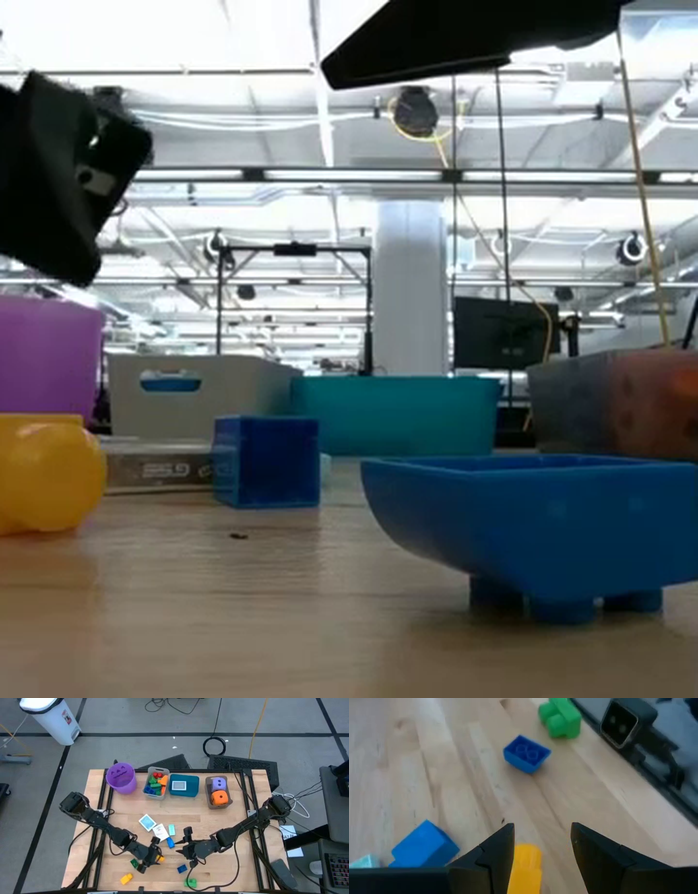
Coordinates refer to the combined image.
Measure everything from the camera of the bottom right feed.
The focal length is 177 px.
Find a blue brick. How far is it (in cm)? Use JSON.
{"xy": [527, 752], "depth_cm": 20.4}
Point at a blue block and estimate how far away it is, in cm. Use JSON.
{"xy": [424, 844], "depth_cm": 14.8}
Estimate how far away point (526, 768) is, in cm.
20.4
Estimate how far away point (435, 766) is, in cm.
23.3
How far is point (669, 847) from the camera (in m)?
0.160
